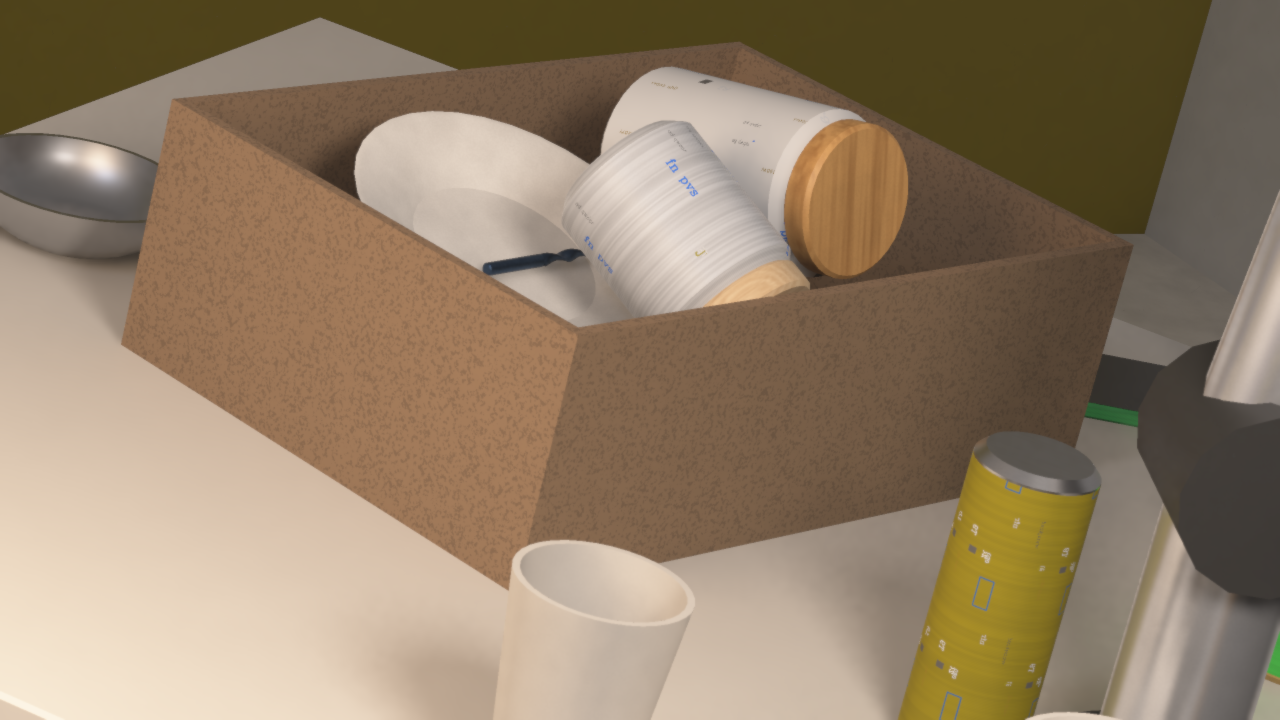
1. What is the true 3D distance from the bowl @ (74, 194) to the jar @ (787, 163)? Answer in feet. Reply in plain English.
My estimate is 1.2 feet.
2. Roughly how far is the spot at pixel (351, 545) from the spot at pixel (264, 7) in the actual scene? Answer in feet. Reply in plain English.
Approximately 9.5 feet.
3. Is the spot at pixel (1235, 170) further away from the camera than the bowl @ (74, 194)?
yep
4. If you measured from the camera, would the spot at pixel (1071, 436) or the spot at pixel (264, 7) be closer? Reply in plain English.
Closer: the spot at pixel (1071, 436)
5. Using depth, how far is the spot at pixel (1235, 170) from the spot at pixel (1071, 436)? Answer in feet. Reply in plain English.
10.7 feet
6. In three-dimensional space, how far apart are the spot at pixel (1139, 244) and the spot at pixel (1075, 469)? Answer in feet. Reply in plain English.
They're about 12.2 feet apart.
